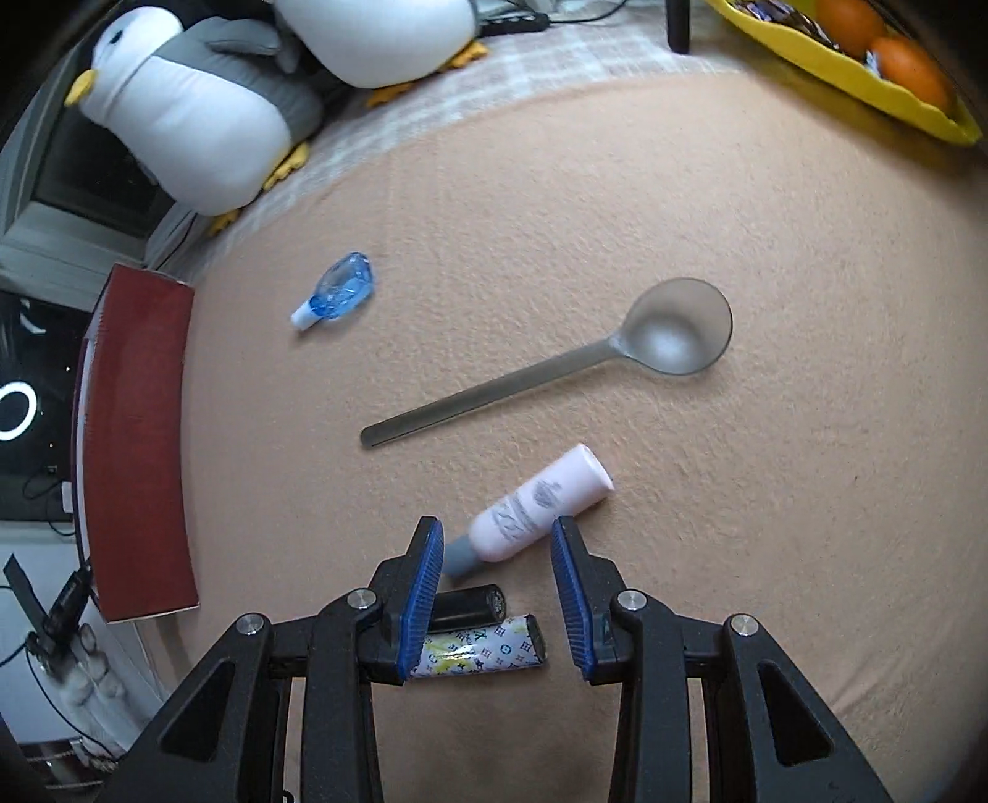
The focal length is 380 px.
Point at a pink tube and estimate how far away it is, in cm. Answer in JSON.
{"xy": [537, 504], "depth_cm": 12.6}
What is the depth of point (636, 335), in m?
0.132
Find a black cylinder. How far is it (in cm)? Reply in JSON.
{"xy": [472, 603], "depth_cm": 13.7}
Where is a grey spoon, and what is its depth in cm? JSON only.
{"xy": [556, 365], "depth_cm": 14.5}
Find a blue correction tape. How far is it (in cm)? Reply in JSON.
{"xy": [339, 293], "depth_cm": 18.1}
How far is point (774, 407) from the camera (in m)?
0.115
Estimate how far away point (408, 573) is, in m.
0.087
